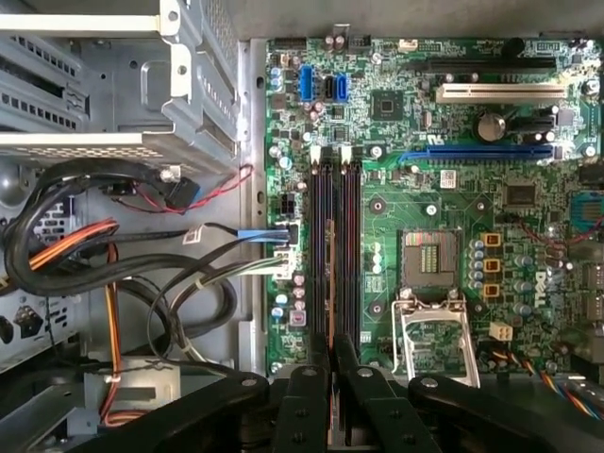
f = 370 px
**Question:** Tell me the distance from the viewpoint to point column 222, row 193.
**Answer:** about 10.8 inches

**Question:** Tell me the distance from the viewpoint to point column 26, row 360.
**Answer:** about 8.8 inches

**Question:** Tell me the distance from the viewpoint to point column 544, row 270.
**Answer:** about 10.7 inches

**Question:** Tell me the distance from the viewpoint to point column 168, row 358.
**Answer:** about 9.1 inches

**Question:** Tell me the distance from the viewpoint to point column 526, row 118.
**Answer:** about 10.2 inches

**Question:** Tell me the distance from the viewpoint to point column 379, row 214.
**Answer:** about 10.6 inches

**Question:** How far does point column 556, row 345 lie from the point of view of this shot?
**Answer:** about 10.7 inches

